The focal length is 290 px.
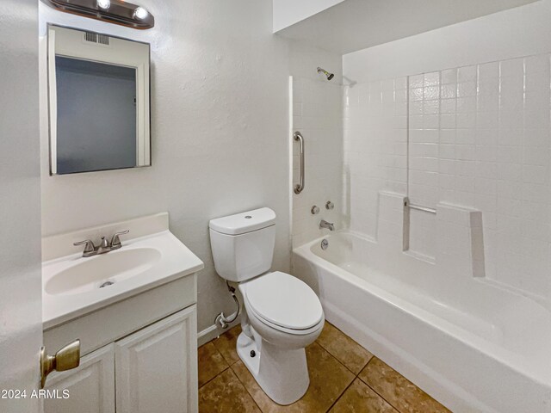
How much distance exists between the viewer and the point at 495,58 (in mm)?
1767

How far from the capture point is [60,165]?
4.17 feet

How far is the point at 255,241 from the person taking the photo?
70.0 inches

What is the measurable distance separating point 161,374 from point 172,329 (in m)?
0.19

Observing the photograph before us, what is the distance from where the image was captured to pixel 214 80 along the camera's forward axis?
174 centimetres

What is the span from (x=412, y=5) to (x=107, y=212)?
2.04 meters

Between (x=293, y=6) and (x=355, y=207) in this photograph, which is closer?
(x=293, y=6)

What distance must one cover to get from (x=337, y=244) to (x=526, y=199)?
1377mm

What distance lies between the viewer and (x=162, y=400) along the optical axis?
1218mm

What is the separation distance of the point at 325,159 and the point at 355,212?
59cm

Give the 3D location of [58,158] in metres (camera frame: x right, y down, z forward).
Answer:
(-0.95, -0.21, 1.26)

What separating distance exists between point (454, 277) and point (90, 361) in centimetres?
218

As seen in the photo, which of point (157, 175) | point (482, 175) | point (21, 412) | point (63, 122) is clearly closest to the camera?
point (21, 412)

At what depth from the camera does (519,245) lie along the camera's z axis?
70.1 inches

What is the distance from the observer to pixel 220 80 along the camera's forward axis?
1.76 m

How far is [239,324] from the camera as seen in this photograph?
2131mm

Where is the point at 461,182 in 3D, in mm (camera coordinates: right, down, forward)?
(1278, -162, 1981)

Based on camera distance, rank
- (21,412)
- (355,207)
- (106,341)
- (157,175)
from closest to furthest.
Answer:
1. (21,412)
2. (106,341)
3. (157,175)
4. (355,207)

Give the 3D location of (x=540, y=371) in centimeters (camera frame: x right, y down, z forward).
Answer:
(111, 69, 121)

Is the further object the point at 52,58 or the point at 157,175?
the point at 157,175

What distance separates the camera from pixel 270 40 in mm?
1995

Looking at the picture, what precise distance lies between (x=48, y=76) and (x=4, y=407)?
52.8 inches
